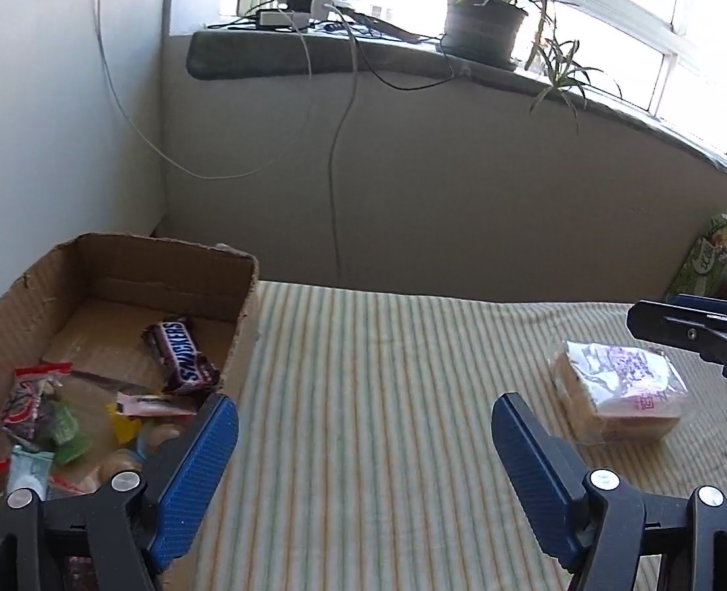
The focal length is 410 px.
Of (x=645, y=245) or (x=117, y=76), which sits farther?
(x=645, y=245)

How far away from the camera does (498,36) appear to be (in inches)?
20.63

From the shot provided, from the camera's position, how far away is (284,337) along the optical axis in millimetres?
292

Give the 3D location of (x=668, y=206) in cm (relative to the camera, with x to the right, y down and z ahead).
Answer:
(66.9, -19.3, 68.8)

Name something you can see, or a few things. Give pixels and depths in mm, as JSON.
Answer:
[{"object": "striped tablecloth", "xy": [373, 380], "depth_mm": 274}, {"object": "potted plant", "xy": [484, 18], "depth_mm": 502}, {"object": "open cardboard box", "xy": [242, 315], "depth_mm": 212}, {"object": "green packet", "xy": [707, 255], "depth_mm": 706}, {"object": "wrapped sandwich", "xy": [616, 390], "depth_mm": 240}]

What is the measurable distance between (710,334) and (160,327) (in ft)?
1.006

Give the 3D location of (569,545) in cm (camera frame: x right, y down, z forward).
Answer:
(4.0, 4.9, 6.0)

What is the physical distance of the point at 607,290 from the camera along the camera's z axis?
2.672 feet

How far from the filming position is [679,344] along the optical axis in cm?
14.0

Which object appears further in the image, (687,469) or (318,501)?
(687,469)

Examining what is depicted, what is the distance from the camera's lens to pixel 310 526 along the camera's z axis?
187 millimetres

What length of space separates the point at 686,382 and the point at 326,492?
1.190 feet

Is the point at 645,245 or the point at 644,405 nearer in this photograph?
the point at 644,405

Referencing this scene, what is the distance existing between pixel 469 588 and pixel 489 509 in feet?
0.171

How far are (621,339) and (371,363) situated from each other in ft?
0.853

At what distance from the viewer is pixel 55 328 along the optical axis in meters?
0.238

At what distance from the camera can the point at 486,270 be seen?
74.6 cm

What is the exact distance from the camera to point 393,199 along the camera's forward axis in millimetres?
649
